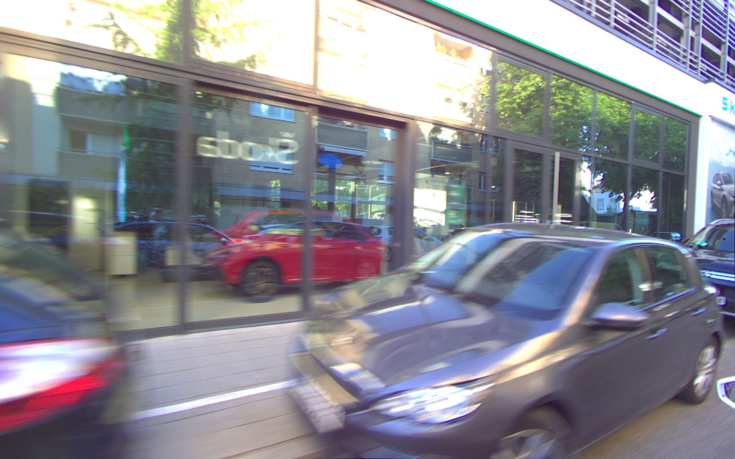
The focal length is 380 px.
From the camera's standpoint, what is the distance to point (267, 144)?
66.5ft

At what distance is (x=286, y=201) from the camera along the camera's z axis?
815 inches

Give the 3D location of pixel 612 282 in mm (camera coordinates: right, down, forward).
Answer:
(2427, 484, 3772)

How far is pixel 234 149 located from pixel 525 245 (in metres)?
18.6

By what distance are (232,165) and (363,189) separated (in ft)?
24.8

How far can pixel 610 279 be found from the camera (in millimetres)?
3766

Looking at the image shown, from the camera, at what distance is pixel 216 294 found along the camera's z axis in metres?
6.80

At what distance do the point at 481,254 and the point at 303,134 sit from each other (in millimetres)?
2901

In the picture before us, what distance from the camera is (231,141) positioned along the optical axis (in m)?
19.1

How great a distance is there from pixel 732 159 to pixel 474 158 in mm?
15524

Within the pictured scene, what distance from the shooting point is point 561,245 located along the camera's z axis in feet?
9.29

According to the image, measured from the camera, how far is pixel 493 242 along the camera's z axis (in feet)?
12.6

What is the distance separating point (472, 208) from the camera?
27929 millimetres

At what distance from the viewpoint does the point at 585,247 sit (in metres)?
2.70

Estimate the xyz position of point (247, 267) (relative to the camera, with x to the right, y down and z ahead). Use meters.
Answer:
(-2.27, 0.62, 6.97)

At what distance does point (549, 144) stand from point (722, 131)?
9.50 metres

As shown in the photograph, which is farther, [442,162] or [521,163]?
[442,162]

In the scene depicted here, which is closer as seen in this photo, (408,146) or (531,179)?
(408,146)

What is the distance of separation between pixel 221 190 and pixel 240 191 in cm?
88

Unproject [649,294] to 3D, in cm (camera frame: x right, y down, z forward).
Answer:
(211, 45, 286)

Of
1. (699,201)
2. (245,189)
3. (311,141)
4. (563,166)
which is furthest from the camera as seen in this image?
(563,166)

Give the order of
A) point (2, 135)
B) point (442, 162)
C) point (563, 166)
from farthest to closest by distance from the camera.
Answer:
point (442, 162) → point (563, 166) → point (2, 135)

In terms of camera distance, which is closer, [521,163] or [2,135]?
[2,135]
